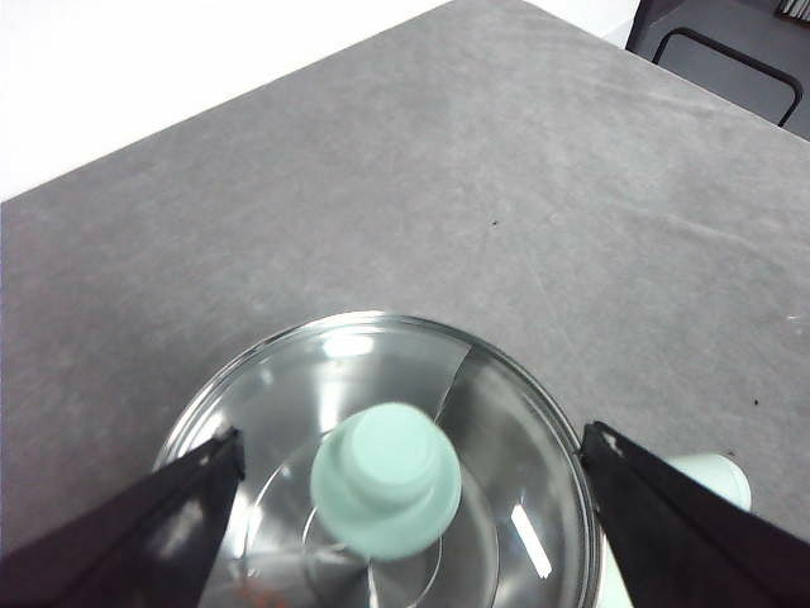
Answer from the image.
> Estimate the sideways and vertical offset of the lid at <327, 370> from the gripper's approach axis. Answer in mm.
Move 38mm to the left and 40mm down.
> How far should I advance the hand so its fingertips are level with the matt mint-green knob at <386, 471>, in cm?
Looks like 3.8cm.
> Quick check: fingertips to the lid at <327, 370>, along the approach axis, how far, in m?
About 0.112m.
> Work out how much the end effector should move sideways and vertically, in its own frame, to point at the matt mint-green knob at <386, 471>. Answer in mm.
You'd move 9mm to the left and 36mm down.
